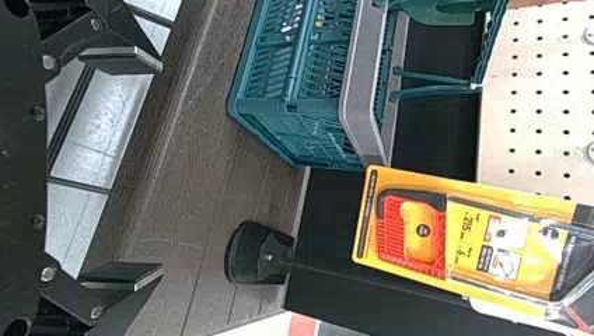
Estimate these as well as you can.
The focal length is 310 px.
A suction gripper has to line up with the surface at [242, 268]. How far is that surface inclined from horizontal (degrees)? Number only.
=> 2
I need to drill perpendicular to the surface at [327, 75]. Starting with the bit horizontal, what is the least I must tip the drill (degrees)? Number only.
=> 4
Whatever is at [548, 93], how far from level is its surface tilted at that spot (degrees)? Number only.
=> 88
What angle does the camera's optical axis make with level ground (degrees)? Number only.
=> 24
